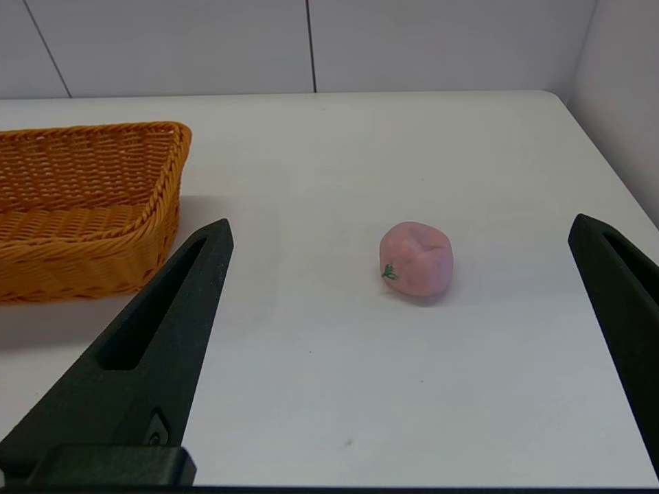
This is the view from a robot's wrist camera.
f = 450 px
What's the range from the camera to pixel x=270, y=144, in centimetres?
56.0
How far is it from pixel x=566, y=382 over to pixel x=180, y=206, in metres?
0.399
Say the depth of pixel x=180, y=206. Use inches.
18.8
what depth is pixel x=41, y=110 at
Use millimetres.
647
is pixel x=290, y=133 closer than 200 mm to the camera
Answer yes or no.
no
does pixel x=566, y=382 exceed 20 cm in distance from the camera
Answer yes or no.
yes
